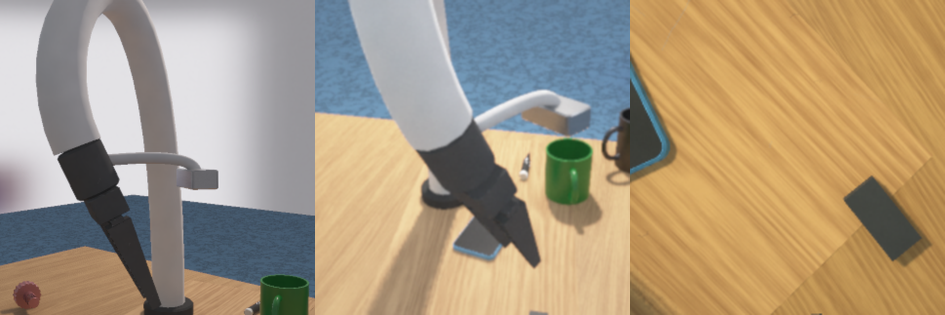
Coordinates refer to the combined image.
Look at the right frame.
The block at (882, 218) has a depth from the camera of 9.4 inches.
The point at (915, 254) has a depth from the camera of 9.9 inches.
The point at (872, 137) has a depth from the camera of 9.9 inches.
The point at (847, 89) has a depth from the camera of 9.9 inches.
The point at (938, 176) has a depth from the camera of 9.7 inches.
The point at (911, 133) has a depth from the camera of 9.8 inches.
